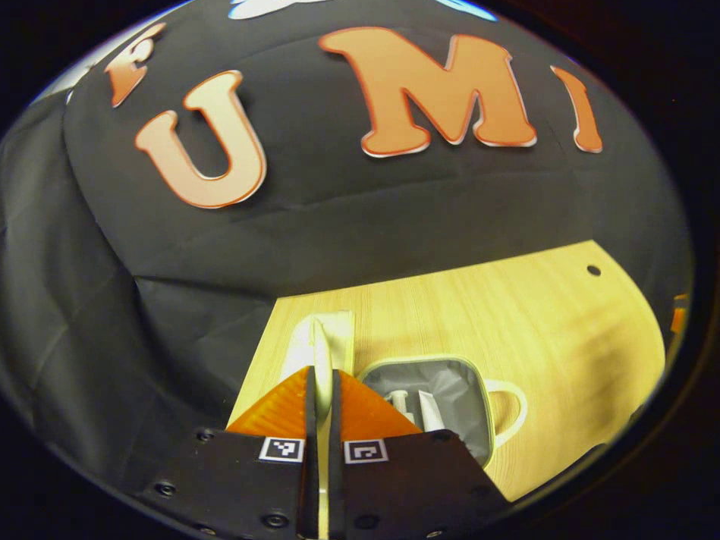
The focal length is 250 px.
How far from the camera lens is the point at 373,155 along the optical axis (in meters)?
0.404

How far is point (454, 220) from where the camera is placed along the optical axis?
1.731ft

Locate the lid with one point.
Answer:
(321, 346)

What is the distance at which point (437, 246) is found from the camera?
0.585 meters

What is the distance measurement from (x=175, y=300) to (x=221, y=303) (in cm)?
17.1

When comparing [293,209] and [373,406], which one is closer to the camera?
[373,406]

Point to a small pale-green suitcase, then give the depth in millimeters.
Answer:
(481, 399), 341 millimeters

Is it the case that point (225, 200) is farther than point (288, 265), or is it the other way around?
point (288, 265)

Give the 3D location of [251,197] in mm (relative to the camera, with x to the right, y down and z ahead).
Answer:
(-225, -177, 456)

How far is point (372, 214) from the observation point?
51.0 cm

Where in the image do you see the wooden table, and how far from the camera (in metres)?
(523, 322), 0.509 metres

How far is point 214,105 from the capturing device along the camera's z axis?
283 mm

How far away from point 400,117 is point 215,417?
1325mm

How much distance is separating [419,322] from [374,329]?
0.118 metres

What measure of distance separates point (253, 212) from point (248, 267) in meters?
0.200

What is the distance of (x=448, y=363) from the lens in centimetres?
42.0

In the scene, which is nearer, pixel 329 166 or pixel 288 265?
pixel 329 166

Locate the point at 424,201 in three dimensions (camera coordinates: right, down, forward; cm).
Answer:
(14.1, -16.4, 48.8)

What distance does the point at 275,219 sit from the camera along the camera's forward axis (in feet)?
1.662

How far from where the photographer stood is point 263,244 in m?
0.557
